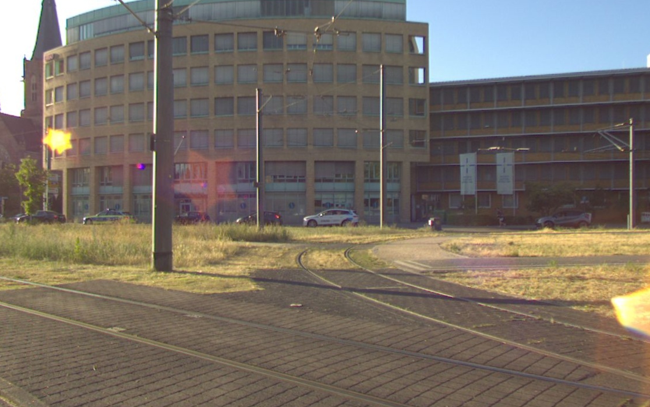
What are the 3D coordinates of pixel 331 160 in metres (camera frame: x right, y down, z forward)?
(0.55, -4.55, 64.22)

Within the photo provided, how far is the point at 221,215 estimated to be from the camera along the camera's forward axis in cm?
6445

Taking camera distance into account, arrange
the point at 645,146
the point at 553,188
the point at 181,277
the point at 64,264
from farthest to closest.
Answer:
the point at 645,146 > the point at 553,188 > the point at 64,264 > the point at 181,277

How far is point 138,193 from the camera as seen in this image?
66.7 m

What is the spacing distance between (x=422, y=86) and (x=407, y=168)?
9586 millimetres

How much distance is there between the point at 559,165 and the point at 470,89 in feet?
42.9

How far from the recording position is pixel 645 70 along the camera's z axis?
67.2 metres

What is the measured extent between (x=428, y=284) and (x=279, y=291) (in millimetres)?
3097

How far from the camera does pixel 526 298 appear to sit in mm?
9385

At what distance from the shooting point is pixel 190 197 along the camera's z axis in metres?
65.0

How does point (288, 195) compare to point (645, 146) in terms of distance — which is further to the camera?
point (645, 146)

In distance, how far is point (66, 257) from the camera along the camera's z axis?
15.9 metres

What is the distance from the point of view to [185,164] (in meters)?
64.3

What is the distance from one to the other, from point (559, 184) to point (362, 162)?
74.8ft

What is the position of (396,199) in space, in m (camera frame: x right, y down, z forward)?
(7.99, -0.52, 67.05)

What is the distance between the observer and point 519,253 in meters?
18.1

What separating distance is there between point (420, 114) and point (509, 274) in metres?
61.6

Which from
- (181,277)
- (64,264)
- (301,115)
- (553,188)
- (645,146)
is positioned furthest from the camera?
(645,146)

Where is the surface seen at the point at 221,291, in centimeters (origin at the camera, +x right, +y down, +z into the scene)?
(-189, 155, 1045)

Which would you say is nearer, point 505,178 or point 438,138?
point 505,178

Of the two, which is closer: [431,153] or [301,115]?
[301,115]

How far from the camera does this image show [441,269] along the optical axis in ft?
45.1

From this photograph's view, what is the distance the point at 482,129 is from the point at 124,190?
42872mm
